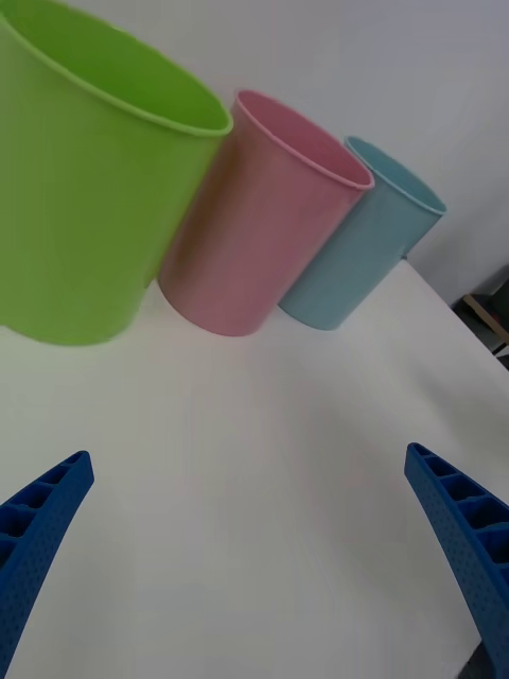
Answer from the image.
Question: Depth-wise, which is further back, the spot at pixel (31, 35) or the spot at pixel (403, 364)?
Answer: the spot at pixel (403, 364)

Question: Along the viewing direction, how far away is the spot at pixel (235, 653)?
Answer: 11.1 inches

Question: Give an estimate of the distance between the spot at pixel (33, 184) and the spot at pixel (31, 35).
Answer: 5.0 inches

